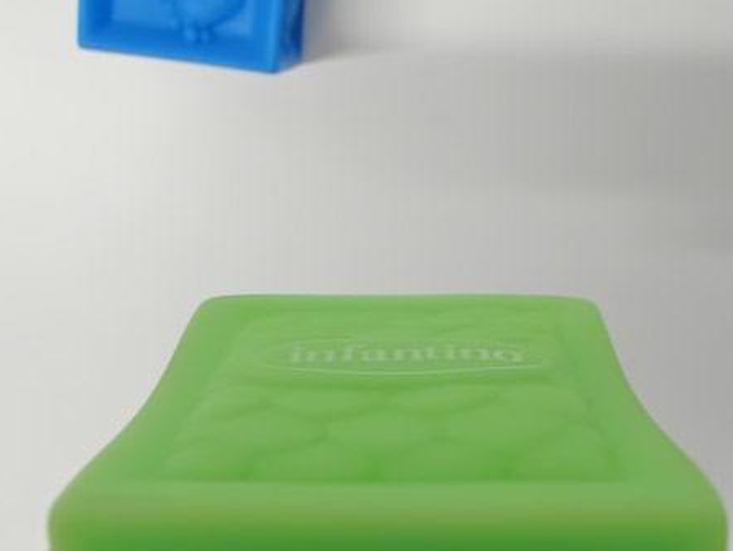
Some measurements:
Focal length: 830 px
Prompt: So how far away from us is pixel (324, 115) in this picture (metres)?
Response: Looks like 0.279 metres.

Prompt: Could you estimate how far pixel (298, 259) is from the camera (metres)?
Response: 0.294 metres, roughly.

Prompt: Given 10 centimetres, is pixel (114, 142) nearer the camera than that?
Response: no

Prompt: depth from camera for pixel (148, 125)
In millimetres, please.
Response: It's 284 millimetres away.

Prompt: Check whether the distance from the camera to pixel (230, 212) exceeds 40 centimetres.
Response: no

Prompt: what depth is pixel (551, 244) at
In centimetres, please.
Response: 28.7 centimetres.

